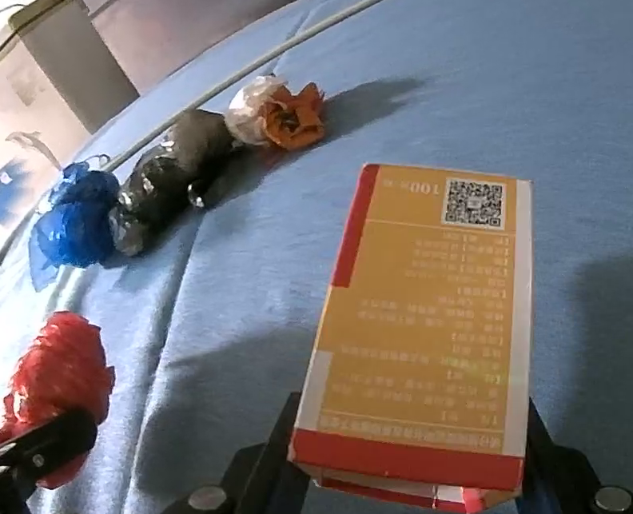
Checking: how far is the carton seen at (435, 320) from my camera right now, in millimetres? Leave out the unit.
102
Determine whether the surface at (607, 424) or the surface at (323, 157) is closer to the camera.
surface at (607, 424)
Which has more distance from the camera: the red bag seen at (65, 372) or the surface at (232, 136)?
surface at (232, 136)
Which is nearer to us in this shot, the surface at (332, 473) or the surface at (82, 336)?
surface at (332, 473)
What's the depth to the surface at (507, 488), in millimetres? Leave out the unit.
76
